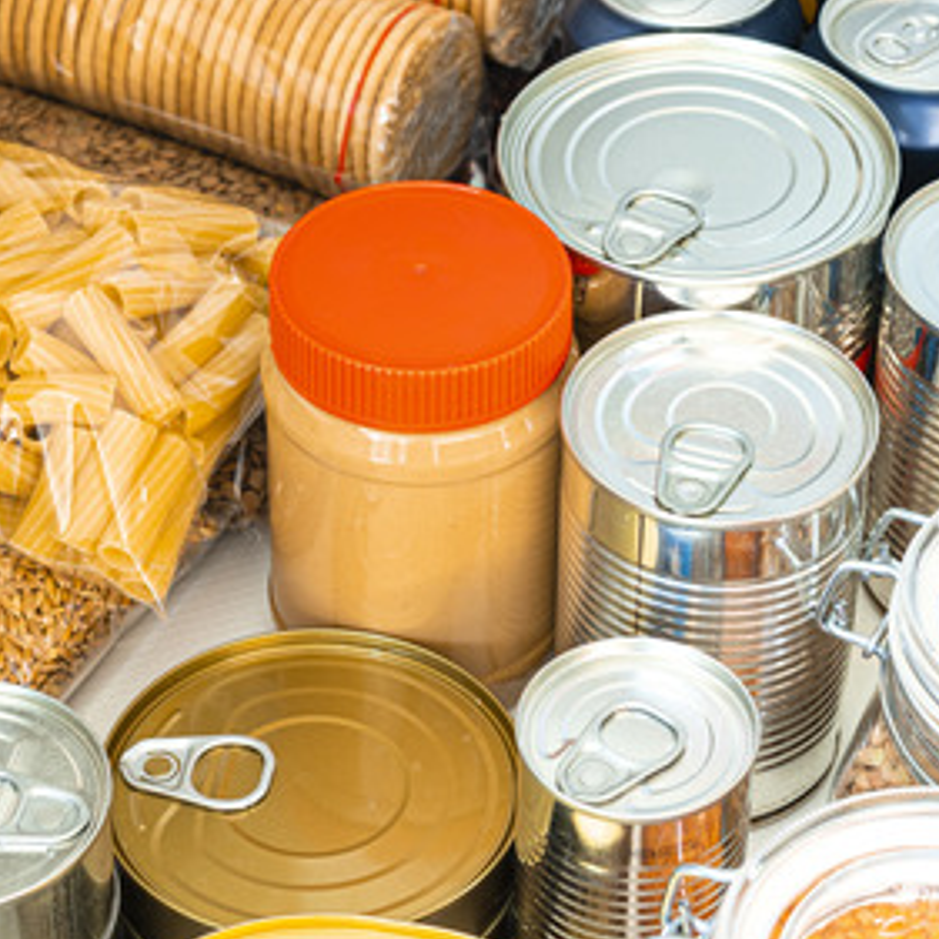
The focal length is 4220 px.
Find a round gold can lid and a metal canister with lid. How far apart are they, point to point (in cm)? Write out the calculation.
Round gold can lid: pixel (312, 780), depth ≈ 104.7 cm
Metal canister with lid: pixel (720, 516), depth ≈ 100.4 cm
Gap in the image plane ≈ 11.9 cm
Depth gap = 104.7 - 100.4 = 4.3 cm
Straight-line distance = sqrt(gap in the image plane^2 + depth gap^2) = sqrt(11.9^2 + 4.3^2) = 12.7 cm
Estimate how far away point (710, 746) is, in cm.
99.0
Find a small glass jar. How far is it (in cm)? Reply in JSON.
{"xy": [422, 426], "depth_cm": 103.1}
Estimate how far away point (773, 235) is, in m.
1.076
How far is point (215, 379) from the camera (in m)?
1.126
